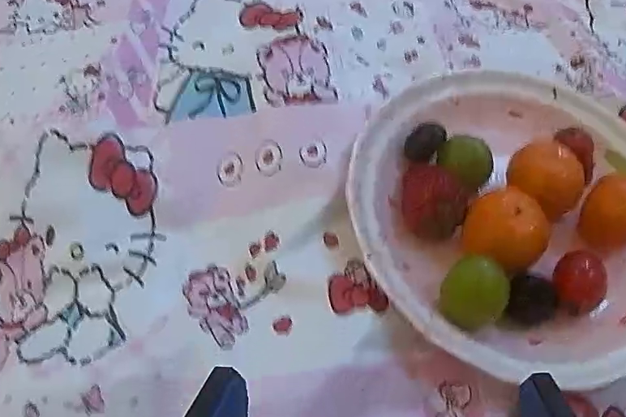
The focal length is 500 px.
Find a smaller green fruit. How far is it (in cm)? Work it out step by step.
Location: (473, 289)
Opposite edges: (453, 323), (496, 263)
Apparent size = sqrt((496 - 453)^2 + (323 - 263)^2) = 74 px
Actual size ≈ 3.3 cm
Distance = focal length * actual size / apparent size = 500 * 3.3 / 74 = 22.3 cm
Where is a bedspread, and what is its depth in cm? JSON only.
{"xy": [113, 208], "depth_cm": 22.9}
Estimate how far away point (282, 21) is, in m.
0.307
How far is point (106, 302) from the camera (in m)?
0.209
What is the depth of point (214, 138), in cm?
25.7
